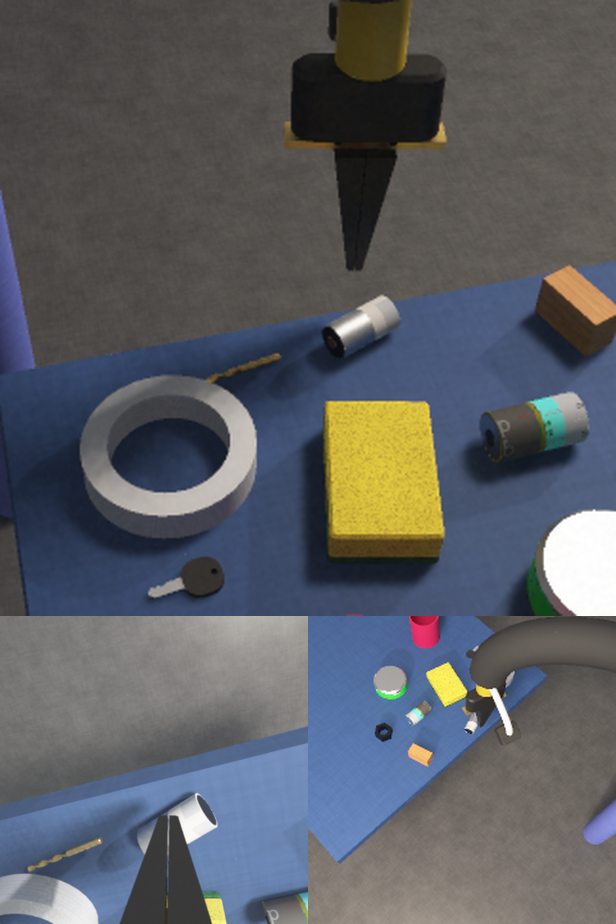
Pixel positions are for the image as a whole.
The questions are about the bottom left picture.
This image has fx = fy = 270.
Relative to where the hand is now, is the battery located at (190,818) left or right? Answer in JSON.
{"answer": "right"}
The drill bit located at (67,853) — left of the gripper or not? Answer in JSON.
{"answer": true}
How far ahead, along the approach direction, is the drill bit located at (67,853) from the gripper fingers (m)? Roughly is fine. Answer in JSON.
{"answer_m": 0.04}
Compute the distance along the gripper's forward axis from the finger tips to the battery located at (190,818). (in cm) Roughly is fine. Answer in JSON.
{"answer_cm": 2}
